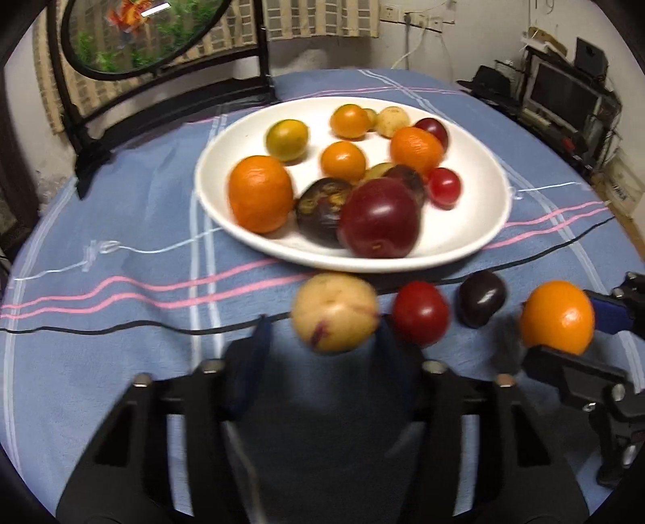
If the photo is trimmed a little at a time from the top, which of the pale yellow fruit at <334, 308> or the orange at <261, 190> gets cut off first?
the orange

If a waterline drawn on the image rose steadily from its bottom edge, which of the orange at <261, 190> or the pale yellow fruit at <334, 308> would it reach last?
the orange

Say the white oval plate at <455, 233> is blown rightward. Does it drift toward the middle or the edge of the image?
the edge

